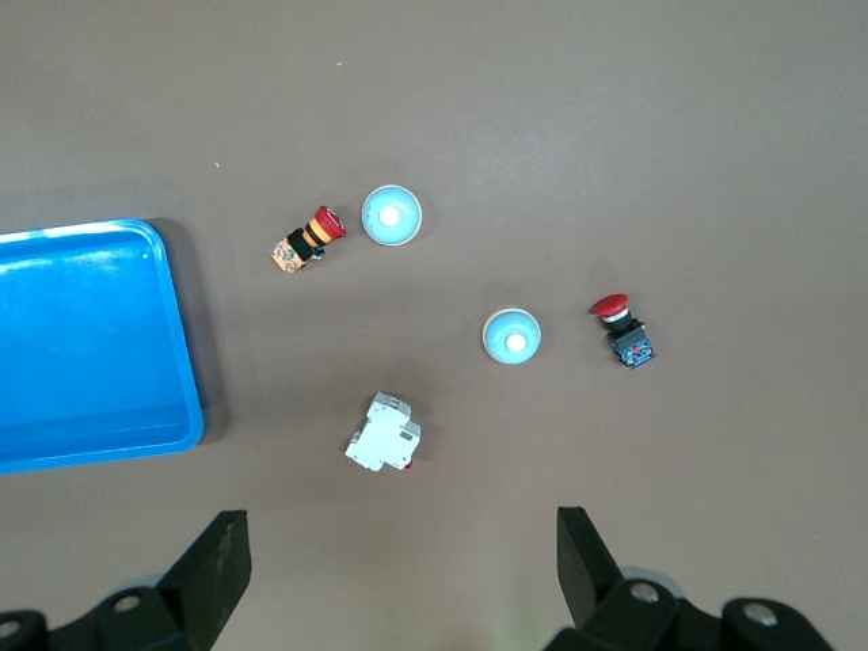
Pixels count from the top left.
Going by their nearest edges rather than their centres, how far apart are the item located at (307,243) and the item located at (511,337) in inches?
7.1
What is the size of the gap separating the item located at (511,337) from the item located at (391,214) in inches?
4.9
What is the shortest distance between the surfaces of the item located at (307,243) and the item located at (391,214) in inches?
0.7
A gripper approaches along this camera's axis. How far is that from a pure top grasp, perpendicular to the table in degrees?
12
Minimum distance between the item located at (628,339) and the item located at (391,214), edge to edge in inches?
8.2
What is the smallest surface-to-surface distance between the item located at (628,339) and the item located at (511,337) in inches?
2.5
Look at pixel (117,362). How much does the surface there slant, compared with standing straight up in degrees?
89
